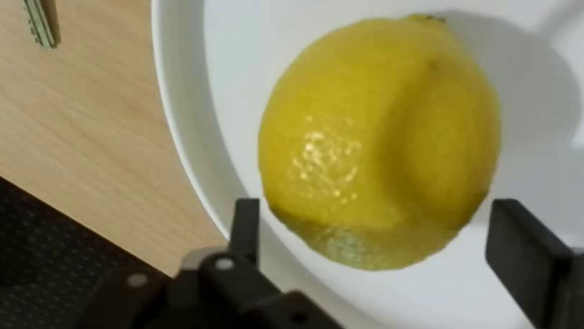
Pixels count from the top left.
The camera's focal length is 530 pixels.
(1) Say the depth of the point at (124,70). Answer in cm.
Solution: 19.0 centimeters.
(2) Tell me how far into the scene the point at (146,127) sits, measured from the camera. Answer in cm.
Solution: 19.8 centimeters.
(3) Tell which is farther away: the point at (157,173) or the point at (173,66).
Solution: The point at (157,173).
